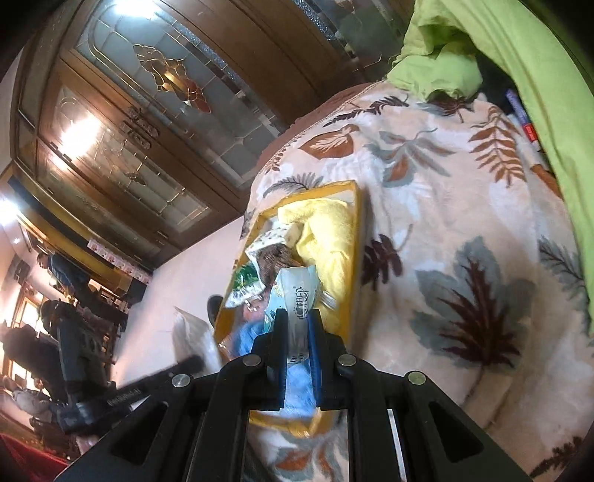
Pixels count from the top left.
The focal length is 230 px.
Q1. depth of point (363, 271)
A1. approx. 10.0 inches

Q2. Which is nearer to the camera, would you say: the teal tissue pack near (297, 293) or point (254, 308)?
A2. the teal tissue pack near (297, 293)

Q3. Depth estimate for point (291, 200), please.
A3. approx. 13.6 inches

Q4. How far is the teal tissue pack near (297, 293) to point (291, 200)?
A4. approx. 9.7 inches

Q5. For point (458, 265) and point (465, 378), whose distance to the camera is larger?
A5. point (458, 265)

